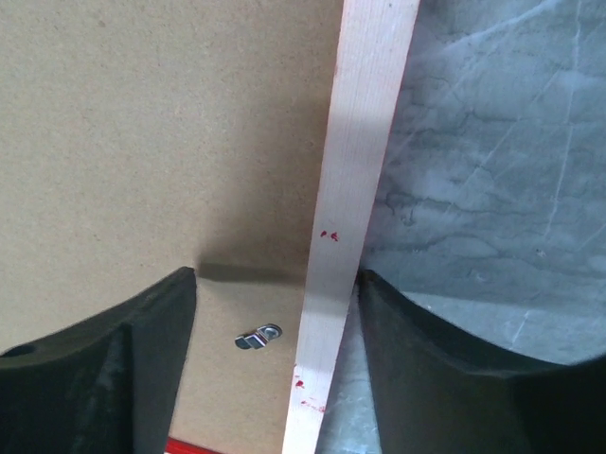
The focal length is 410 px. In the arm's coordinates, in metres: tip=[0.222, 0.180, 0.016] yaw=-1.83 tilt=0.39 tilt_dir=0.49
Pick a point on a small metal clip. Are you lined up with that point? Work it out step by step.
Small metal clip: pixel (255, 340)
Spot straight below the gripper: (283, 260)
Offset right in the picture ≈ -0.013 m
Offset up in the picture ≈ -0.045 m
Picture right, in the arm's axes = (cos(yaw), sin(yaw)) = (cos(-1.83), sin(-1.83)) = (-0.256, -0.967)
Picture up, in the arm's axes = (-sin(yaw), cos(yaw)) = (0.967, -0.256)
Move = offset right × picture right + offset up × picture up = -0.013 × (-0.256, -0.967) + (-0.045) × (0.967, -0.256) = (-0.040, 0.024) m
Target = tip + move = (0.222, 0.180) + (-0.040, 0.024) = (0.182, 0.204) m
Length of the move = √((-0.040)² + 0.024²) = 0.047 m
Lined up (within 0.02 m)? 0.047 ≥ 0.02, so no
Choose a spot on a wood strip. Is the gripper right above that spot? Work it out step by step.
Wood strip: pixel (377, 26)
Spot straight below the gripper: (283, 260)
Offset right in the picture ≈ 0.027 m
Offset up in the picture ≈ 0.084 m
Picture right, in the arm's axes = (cos(yaw), sin(yaw)) = (cos(-1.83), sin(-1.83)) = (-0.256, -0.967)
Picture up, in the arm's axes = (-sin(yaw), cos(yaw)) = (0.967, -0.256)
Move = offset right × picture right + offset up × picture up = 0.027 × (-0.256, -0.967) + 0.084 × (0.967, -0.256) = (0.074, -0.048) m
Target = tip + move = (0.222, 0.180) + (0.074, -0.048) = (0.296, 0.132) m
Length of the move = √(0.074² + (-0.048)²) = 0.088 m
Lined up (within 0.02 m)? 0.088 ≥ 0.02, so no
